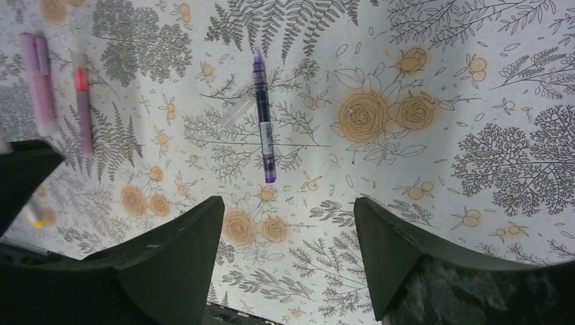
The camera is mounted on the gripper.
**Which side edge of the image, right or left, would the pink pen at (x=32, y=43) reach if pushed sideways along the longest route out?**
Right.

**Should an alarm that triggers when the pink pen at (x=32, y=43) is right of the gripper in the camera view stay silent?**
Yes.

